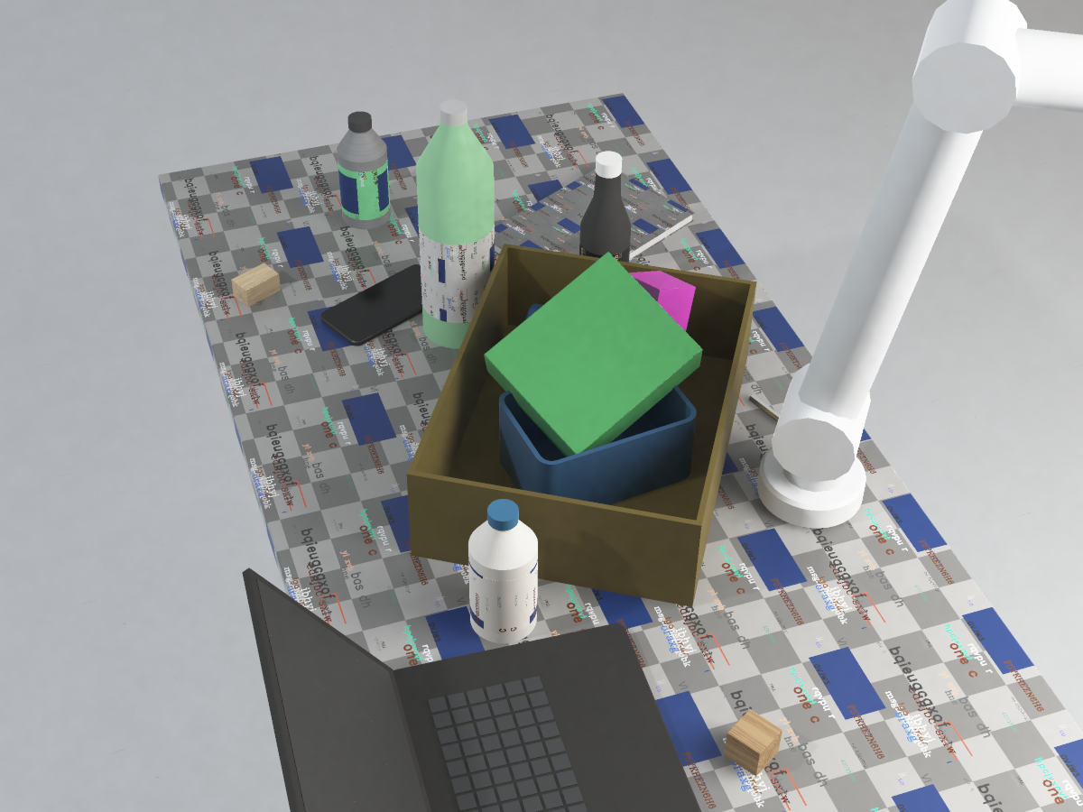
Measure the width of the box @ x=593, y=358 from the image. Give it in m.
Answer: My estimate is 0.19 m.
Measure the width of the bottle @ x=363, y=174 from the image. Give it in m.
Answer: My estimate is 0.06 m.
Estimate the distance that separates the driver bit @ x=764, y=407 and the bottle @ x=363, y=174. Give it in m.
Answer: Estimated: 0.60 m.
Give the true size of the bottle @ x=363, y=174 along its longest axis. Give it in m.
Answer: 0.16 m or so.
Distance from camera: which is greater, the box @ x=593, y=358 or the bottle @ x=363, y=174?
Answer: The bottle is more distant.
